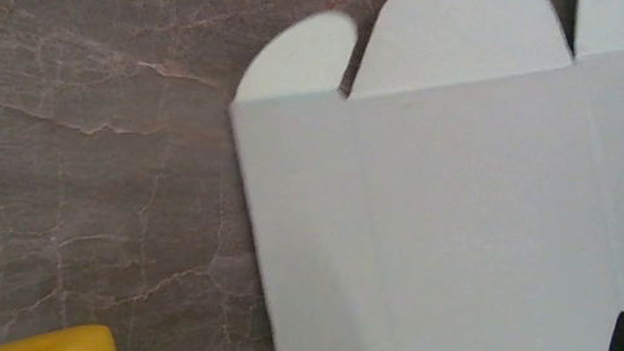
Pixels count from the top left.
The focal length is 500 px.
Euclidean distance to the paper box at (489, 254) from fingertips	10.8 cm.
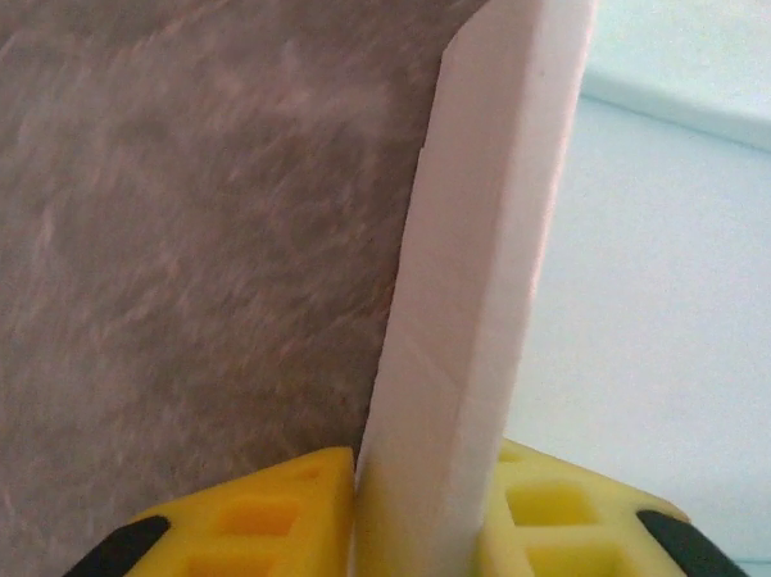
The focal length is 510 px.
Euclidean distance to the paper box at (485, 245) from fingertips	5.2 cm.
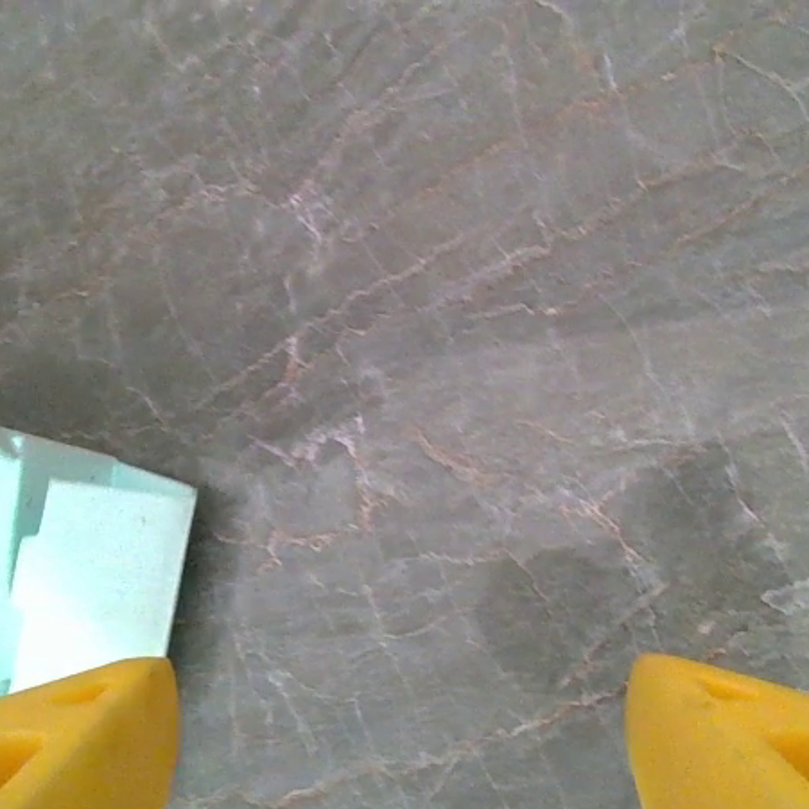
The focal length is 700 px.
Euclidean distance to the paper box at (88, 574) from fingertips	12.3 cm.
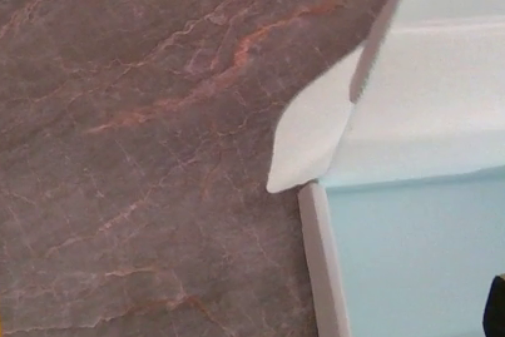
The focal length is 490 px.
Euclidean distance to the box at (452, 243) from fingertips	21.5 cm.
